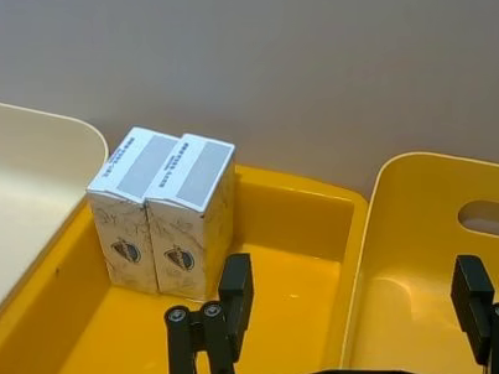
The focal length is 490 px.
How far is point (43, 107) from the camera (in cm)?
35.9
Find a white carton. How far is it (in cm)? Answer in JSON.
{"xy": [117, 191], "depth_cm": 27.7}
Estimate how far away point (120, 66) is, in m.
0.319
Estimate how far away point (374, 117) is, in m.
0.302
